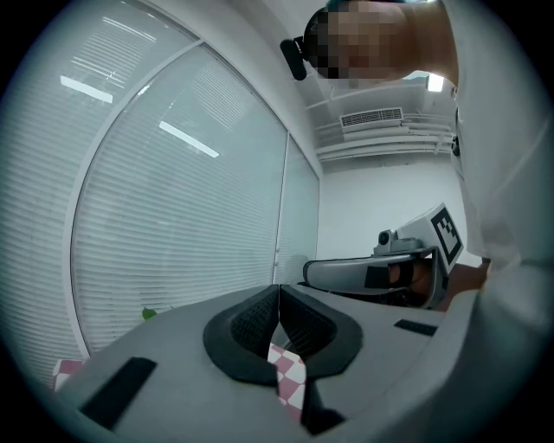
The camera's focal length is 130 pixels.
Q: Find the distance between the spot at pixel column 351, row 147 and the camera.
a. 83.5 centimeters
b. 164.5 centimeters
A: b
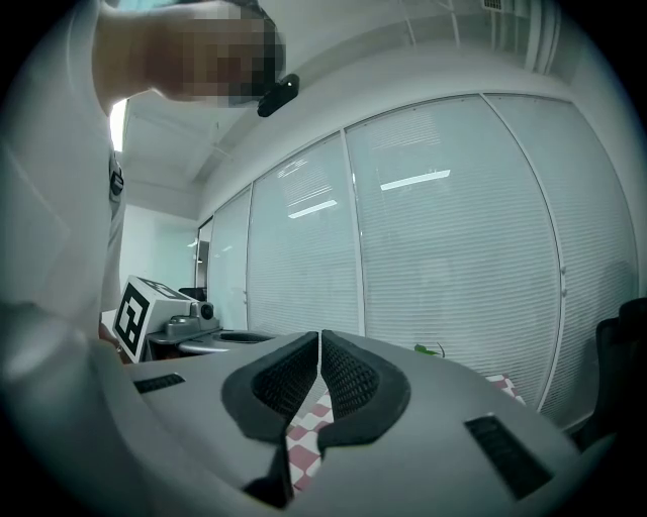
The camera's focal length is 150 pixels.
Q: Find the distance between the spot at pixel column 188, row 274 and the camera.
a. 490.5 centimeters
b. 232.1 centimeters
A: b
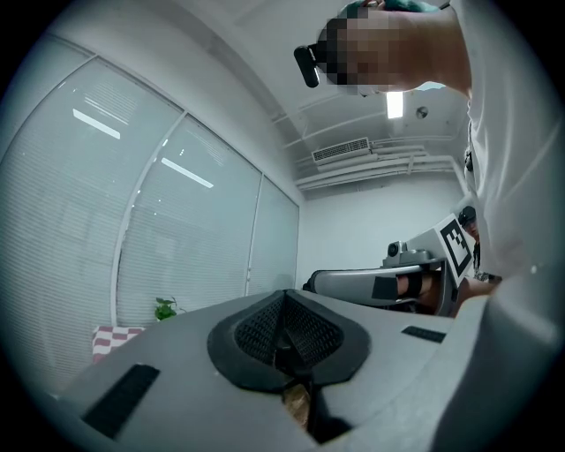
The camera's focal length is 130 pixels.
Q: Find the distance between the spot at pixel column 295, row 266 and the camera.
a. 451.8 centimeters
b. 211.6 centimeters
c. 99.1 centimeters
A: b
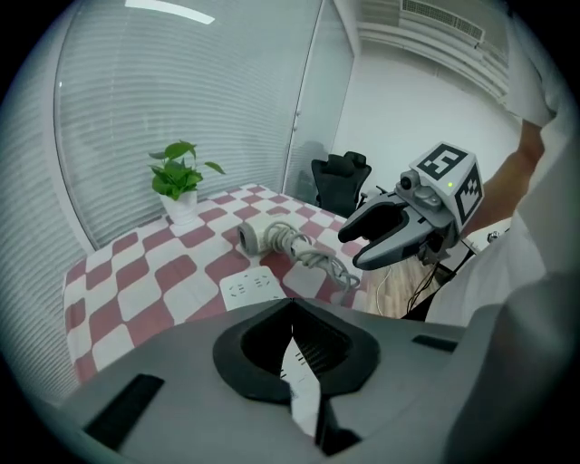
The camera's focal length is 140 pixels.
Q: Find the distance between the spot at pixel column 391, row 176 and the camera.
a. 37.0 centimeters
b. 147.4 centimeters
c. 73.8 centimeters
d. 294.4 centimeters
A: b
